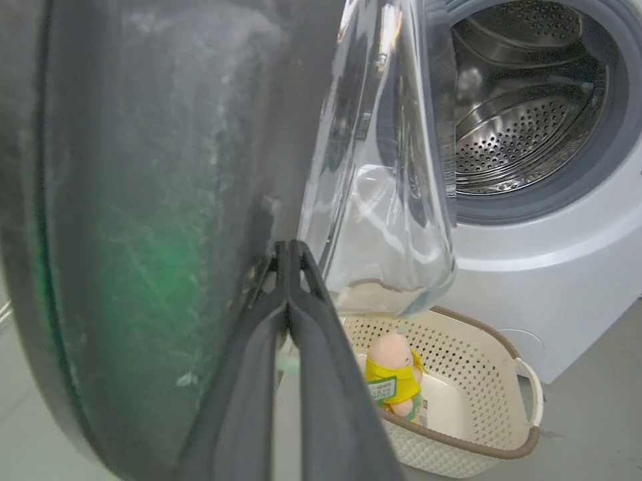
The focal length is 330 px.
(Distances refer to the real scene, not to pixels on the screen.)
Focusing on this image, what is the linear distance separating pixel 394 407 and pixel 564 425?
15.22 inches

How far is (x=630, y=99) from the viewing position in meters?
0.410

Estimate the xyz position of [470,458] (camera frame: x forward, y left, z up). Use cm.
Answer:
(44.2, -19.6, -28.9)

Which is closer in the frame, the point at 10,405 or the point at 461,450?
the point at 461,450

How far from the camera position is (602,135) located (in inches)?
17.85

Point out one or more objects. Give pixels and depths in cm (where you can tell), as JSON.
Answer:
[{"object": "door", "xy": [138, 201]}, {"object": "soft toy", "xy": [392, 374], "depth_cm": 50.5}]

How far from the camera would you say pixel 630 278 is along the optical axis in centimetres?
51.2

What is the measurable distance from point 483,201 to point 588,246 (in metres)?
0.163

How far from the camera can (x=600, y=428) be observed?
647 mm

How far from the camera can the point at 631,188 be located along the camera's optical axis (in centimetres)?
46.4

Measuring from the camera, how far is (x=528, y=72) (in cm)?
69.8

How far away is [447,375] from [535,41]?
0.688m

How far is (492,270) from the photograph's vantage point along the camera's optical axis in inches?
22.38

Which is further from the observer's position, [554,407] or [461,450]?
[554,407]

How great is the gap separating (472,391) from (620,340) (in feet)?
1.752

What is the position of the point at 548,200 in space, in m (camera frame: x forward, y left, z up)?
(0.506, -0.339, 0.060)

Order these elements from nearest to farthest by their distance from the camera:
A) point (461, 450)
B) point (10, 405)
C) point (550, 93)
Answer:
point (461, 450) < point (10, 405) < point (550, 93)

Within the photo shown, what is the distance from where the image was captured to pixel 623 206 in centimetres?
47.9
